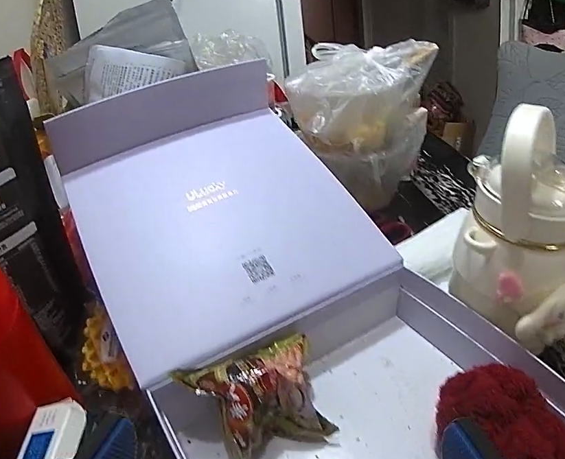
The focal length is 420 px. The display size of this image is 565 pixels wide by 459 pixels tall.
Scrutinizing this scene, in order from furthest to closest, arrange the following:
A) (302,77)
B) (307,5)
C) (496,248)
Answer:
(307,5), (302,77), (496,248)

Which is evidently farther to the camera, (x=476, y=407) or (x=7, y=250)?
(x=7, y=250)

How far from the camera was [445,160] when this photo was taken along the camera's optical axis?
0.661 m

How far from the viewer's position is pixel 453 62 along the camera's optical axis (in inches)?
88.66

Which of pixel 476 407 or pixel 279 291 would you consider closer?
pixel 476 407

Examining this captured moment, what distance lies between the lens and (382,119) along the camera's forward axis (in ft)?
1.480

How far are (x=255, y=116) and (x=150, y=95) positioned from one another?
0.111 meters

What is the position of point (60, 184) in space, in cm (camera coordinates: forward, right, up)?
(37.9, -22.0, 5.3)

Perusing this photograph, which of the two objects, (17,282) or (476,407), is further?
(17,282)

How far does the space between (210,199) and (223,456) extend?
0.657 feet

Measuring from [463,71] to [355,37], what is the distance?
1.734 m

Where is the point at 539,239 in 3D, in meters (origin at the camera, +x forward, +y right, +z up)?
(0.231, 0.162, 0.000)

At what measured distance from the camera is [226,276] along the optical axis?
11.81 inches

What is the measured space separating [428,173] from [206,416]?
0.494 metres

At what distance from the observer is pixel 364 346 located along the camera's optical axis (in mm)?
328

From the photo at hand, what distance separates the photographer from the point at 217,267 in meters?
0.305

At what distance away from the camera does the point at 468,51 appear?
2021 millimetres

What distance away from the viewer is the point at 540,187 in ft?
0.765

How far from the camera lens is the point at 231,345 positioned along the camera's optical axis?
0.268 meters

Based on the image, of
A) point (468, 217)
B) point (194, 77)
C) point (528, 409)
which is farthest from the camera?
point (194, 77)

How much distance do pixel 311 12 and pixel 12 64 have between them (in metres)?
3.697

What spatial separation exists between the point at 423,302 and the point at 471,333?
0.051 m

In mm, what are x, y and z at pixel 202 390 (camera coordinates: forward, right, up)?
(241, -49, -98)
